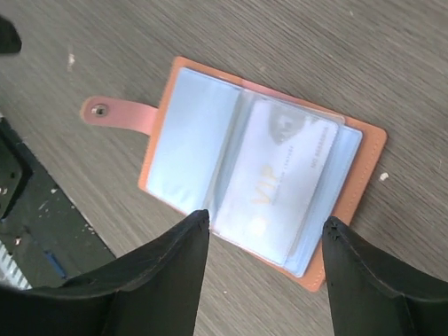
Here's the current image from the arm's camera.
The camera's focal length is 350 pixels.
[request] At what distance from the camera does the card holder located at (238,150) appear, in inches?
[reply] I'd say 8.8 in.
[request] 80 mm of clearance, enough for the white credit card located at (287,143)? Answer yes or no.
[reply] yes
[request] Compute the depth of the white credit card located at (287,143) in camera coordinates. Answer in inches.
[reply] Roughly 8.2 in from the viewpoint.
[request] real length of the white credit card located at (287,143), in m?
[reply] Around 0.094 m long.
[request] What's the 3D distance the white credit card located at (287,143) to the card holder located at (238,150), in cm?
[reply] Straight line: 3.4 cm.
